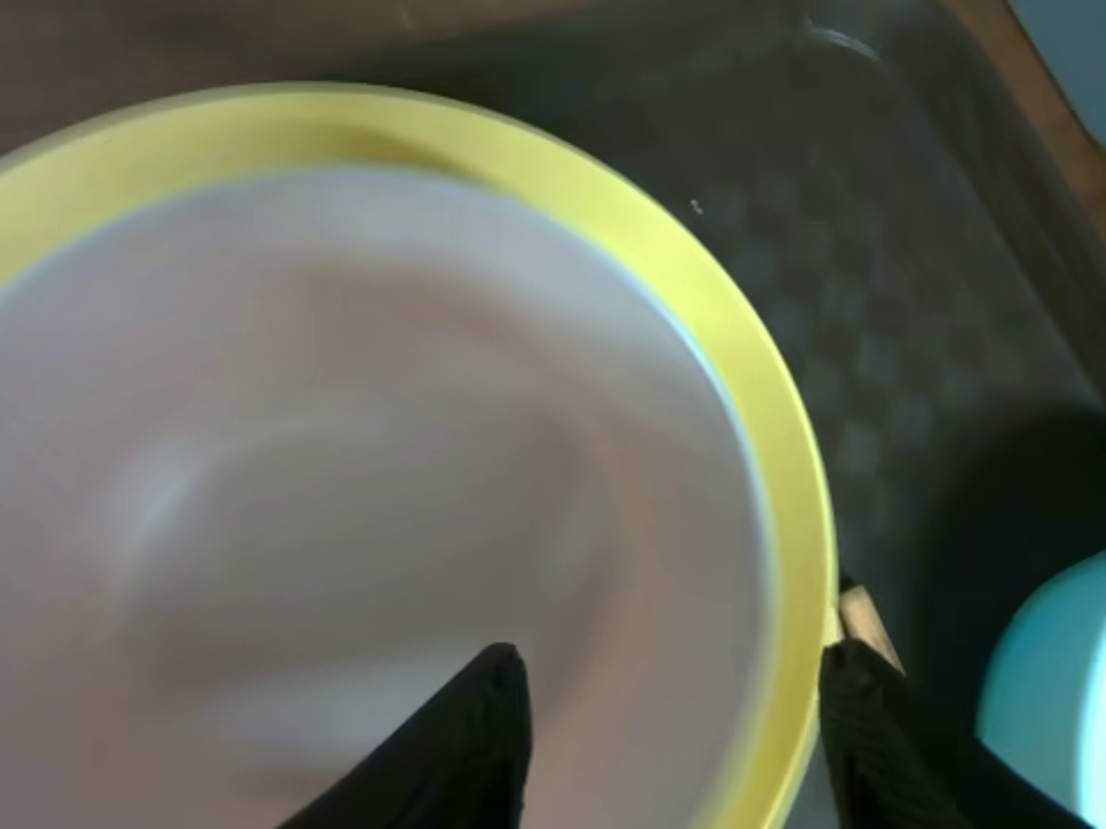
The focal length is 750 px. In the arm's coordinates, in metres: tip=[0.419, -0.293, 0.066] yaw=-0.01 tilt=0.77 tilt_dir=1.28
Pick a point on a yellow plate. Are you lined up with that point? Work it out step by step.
Yellow plate: pixel (171, 146)
Spot straight below the gripper: (575, 658)
Gap right in the picture ≈ -0.085 m
Gap up in the picture ≈ 0.092 m
Picture right, in the arm's axes = (cos(yaw), sin(yaw)) = (cos(-0.01), sin(-0.01)) = (1.000, -0.010)
Picture up, in the arm's axes = (-sin(yaw), cos(yaw)) = (0.010, 1.000)
Move = gap right · picture right + gap up · picture up = -0.085 · (1.000, -0.010) + 0.092 · (0.010, 1.000) = (-0.084, 0.093) m
Goal = tip + move = (0.419, -0.293) + (-0.084, 0.093) = (0.335, -0.200) m
Length of the move = √((-0.084)² + 0.093²) = 0.125 m
Lined up (within 0.02 m)? 0.125 ≥ 0.02, so no
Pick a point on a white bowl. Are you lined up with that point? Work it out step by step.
White bowl: pixel (335, 450)
Spot straight below the gripper: (575, 658)
Gap right in the picture ≈ -0.052 m
Gap up in the picture ≈ 0.040 m
Picture right, in the arm's axes = (cos(yaw), sin(yaw)) = (cos(-0.01), sin(-0.01)) = (1.000, -0.010)
Picture up, in the arm's axes = (-sin(yaw), cos(yaw)) = (0.010, 1.000)
Move = gap right · picture right + gap up · picture up = -0.052 · (1.000, -0.010) + 0.040 · (0.010, 1.000) = (-0.052, 0.041) m
Goal = tip + move = (0.419, -0.293) + (-0.052, 0.041) = (0.367, -0.252) m
Length of the move = √((-0.052)² + 0.041²) = 0.066 m
Lined up (within 0.02 m)? 0.066 ≥ 0.02, so no
